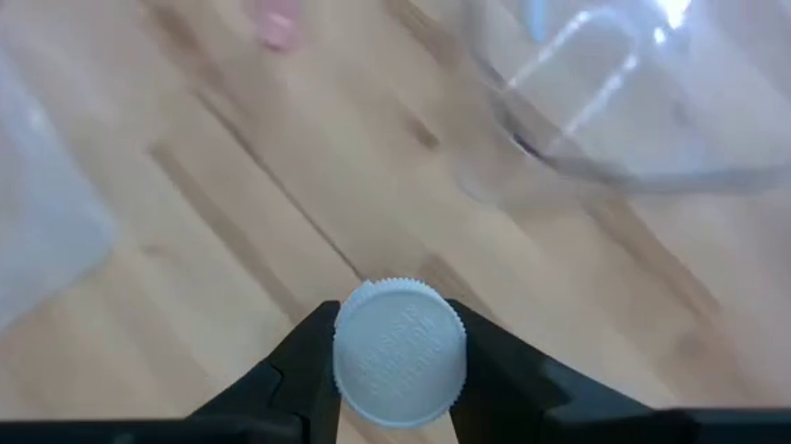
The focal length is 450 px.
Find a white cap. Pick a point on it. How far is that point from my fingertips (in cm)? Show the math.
Where the fingertips would meet: at (399, 325), depth ≈ 10.9 cm
White cap: at (400, 339), depth ≈ 6.9 cm
Forward = object depth - fingertip depth = 6.9 - 10.9 = -4.0 cm
Right of the fingertips ≈ -0.4 cm
Down from the fingertips ≈ -0.5 cm
Distance = √(forward² + right² + down²) = √((-4.0)² + (-0.4)² + (-0.5)²) = 4.1 cm
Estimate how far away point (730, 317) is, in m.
0.240
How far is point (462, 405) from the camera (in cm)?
8.7
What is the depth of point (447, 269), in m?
0.244
